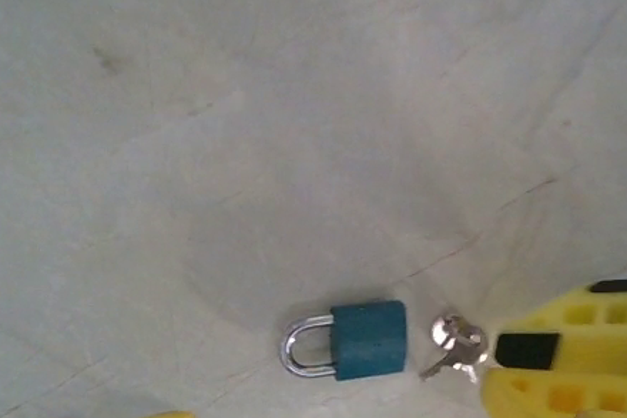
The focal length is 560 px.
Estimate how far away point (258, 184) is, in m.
0.17
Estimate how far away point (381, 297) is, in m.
0.20
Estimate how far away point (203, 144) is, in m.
0.17
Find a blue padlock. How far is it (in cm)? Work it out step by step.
Position in the image: (368, 341)
Endpoints: (281, 350), (406, 335)
Size in pixels = sqrt((406 - 281)**2 + (350 - 335)**2) = 126 px
Physical size ~ 4.2 cm
Depth = focal length * physical size / size in pixels = 560 * 4.2 / 126 = 18.7 cm
